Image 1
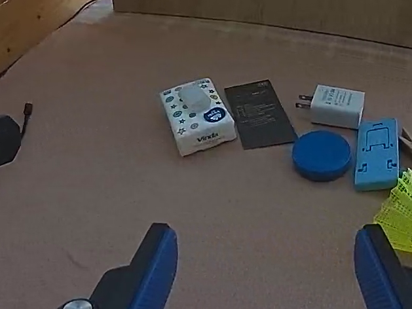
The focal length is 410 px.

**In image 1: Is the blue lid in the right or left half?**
Right

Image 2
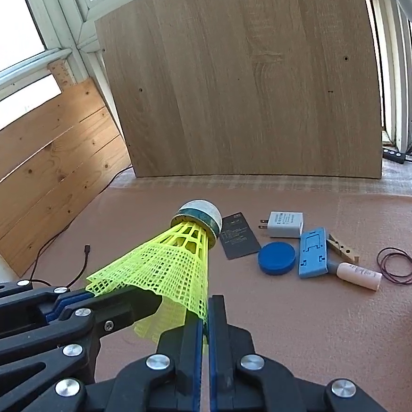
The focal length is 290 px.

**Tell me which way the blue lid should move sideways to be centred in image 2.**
Left

